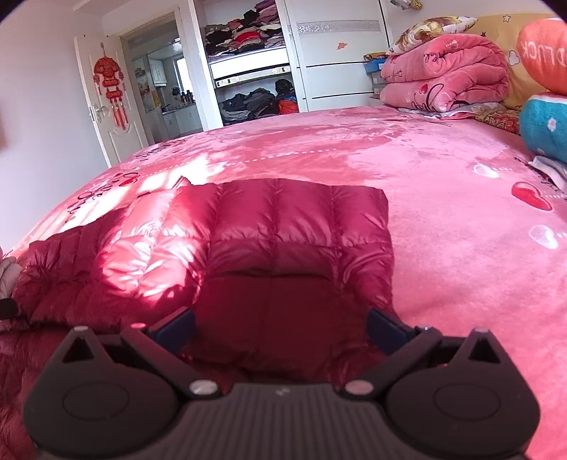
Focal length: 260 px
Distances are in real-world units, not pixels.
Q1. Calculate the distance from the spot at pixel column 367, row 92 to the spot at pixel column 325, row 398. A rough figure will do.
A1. Approximately 2380mm.

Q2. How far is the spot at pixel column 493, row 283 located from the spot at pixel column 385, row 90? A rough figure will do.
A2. 1279mm

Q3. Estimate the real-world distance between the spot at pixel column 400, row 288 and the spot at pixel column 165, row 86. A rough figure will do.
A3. Roughly 5184mm in a straight line.

